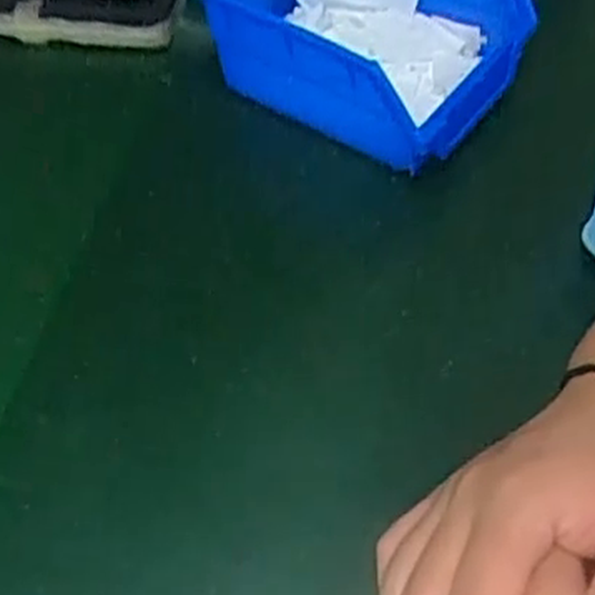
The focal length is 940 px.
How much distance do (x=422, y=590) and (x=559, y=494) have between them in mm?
54

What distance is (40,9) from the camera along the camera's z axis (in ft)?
1.758

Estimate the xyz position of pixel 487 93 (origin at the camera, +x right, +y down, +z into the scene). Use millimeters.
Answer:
(94, -100, 467)

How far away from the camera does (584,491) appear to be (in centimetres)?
30.0

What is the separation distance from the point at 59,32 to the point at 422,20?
0.679 ft

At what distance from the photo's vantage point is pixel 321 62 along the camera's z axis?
0.435 meters

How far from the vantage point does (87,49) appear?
1.818ft

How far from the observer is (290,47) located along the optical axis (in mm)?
437

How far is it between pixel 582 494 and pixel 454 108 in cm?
21.3

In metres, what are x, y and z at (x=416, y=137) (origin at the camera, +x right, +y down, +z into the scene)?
(0.055, -0.073, 0.434)

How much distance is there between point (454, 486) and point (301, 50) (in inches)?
8.52

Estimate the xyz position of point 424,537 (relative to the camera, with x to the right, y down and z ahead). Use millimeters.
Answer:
(44, 84, 322)

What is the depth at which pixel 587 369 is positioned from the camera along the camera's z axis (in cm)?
35.3

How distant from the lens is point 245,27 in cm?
45.1

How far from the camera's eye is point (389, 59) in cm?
48.1

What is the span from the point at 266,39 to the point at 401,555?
249 millimetres

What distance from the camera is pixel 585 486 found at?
30.2 centimetres

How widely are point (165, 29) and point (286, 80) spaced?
0.097 m
